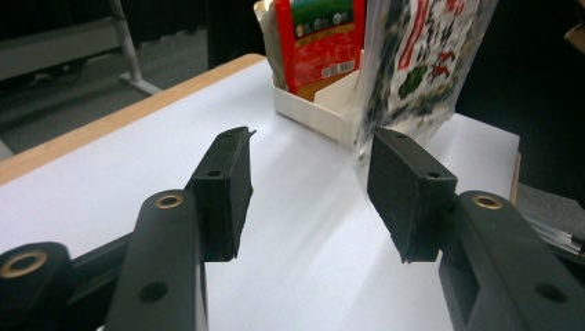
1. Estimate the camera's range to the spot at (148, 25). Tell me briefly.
Seen from the camera, the spot at (148, 25) lies at a depth of 86.2 in.
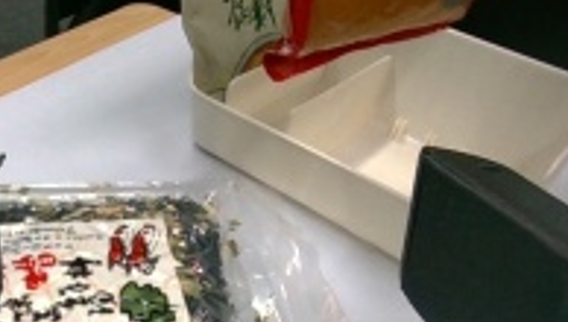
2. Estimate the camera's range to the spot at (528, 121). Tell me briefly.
Seen from the camera, the spot at (528, 121) lies at a depth of 18.1 in.
